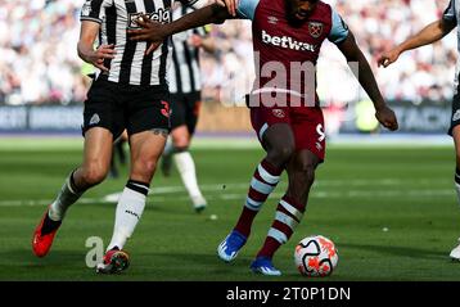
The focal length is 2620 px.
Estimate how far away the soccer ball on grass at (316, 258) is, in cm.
1629.7
